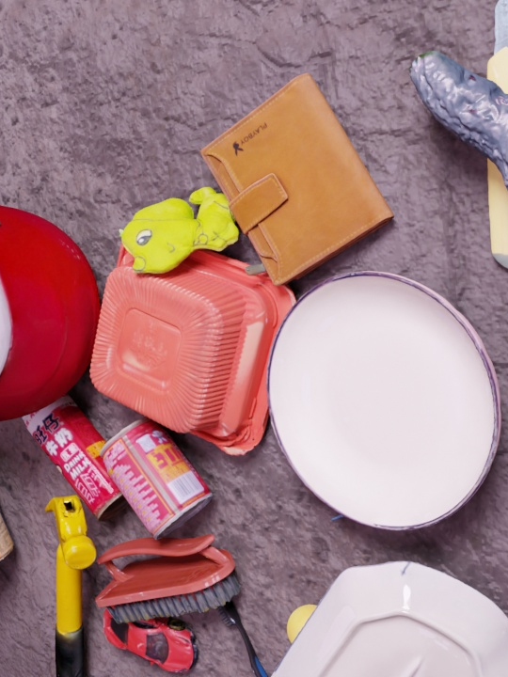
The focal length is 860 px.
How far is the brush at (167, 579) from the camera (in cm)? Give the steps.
Edge pixels: (95, 600), (238, 584)
Physical span across the line of sight ≈ 13.3 cm
Span in the image = sqrt((238 - 95)^2 + (600 - 584)^2) = 144 px
Distance = focal length * physical span / span in the image = 860 * 13.3 / 144 = 79.4 cm
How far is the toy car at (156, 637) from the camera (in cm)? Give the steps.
Edge pixels: (104, 633), (197, 646)
Physical span across the line of sight ≈ 9.2 cm
Span in the image = sqrt((197 - 104)^2 + (646 - 633)^2) = 94 px
Distance = focal length * physical span / span in the image = 860 * 9.2 / 94 = 84.2 cm
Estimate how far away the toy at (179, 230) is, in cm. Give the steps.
Edge pixels: (122, 245), (228, 202)
Physical span across the line of sight ≈ 9.5 cm
Span in the image = sqrt((228 - 122)^2 + (245 - 202)^2) = 114 px
Distance = focal length * physical span / span in the image = 860 * 9.5 / 114 = 71.7 cm
